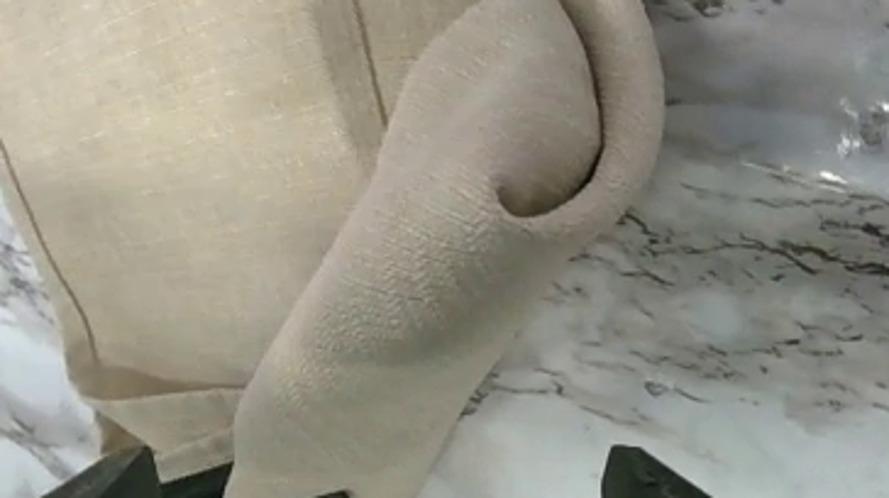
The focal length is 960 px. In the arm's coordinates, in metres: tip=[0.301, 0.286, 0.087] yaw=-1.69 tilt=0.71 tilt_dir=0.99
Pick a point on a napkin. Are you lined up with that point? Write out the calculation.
Napkin: pixel (194, 96)
Going straight down, the gripper lands at: (600, 287)
Offset right in the picture ≈ -0.116 m
Offset up in the picture ≈ 0.018 m
Picture right, in the arm's axes = (cos(yaw), sin(yaw)) = (cos(-1.69), sin(-1.69)) = (-0.119, -0.993)
Picture up, in the arm's axes = (-sin(yaw), cos(yaw)) = (0.993, -0.119)
Move = offset right × picture right + offset up × picture up = -0.116 × (-0.119, -0.993) + 0.018 × (0.993, -0.119) = (0.032, 0.113) m
New position = tip + move = (0.301, 0.286) + (0.032, 0.113) = (0.333, 0.399) m
Distance to move = √(0.032² + 0.113²) = 0.117 m
Lined up (within 0.02 m)? 0.117 ≥ 0.02, so no
